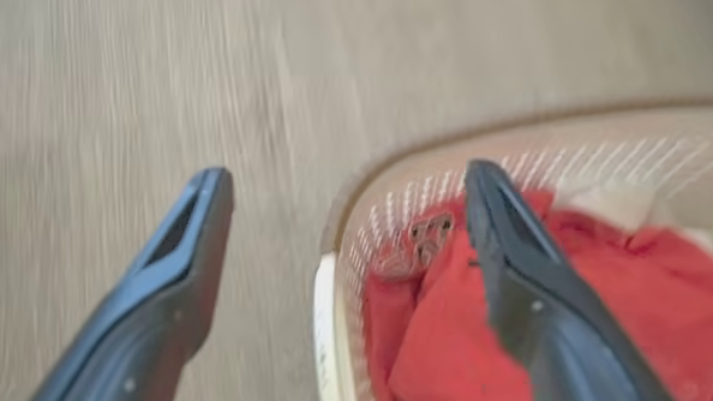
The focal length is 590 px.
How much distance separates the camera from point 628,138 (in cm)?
37.4

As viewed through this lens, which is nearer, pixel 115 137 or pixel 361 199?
pixel 361 199

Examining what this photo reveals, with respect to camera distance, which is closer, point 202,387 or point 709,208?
point 709,208

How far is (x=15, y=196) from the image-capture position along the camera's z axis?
1.628ft

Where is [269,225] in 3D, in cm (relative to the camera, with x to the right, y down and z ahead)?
(-7.0, 1.8, 48.0)

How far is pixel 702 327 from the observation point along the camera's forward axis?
0.373 metres

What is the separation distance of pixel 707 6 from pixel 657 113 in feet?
0.824

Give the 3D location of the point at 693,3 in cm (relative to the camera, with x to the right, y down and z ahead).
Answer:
(31.2, -18.2, 51.5)

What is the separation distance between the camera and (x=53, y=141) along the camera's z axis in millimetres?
507

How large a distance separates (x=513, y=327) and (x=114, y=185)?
1.530 feet

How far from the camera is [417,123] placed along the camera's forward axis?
1.626 feet

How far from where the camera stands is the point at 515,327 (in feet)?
0.280

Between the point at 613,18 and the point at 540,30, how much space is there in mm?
70

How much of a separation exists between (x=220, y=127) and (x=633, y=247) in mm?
334

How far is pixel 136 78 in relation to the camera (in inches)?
20.43

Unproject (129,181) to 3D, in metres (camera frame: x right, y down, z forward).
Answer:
(-0.189, -0.017, 0.495)

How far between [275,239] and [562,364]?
0.414 metres

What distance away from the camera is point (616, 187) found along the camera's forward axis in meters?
0.412

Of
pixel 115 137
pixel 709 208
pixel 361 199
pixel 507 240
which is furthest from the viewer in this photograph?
pixel 115 137

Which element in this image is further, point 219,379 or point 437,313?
point 219,379

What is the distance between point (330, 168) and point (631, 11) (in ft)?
1.024

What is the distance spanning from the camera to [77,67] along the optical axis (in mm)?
524

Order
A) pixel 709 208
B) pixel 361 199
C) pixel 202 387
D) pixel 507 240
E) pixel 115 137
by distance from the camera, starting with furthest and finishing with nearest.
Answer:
pixel 115 137
pixel 202 387
pixel 709 208
pixel 361 199
pixel 507 240
